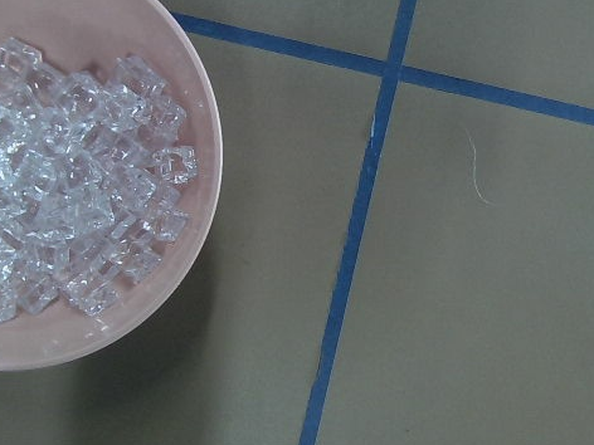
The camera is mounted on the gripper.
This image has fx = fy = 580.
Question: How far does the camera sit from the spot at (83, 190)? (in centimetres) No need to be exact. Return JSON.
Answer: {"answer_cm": 32}

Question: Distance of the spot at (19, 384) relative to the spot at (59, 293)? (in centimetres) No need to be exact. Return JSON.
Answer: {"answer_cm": 8}

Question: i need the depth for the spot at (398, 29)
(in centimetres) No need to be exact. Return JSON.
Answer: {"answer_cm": 37}

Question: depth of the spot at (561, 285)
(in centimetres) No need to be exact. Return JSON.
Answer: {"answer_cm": 37}

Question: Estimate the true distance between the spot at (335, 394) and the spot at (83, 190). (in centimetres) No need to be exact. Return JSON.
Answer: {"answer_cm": 20}

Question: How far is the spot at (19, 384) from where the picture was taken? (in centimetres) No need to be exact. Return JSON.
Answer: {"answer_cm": 37}

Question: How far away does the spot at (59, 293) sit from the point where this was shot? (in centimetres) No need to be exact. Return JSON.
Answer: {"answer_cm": 33}

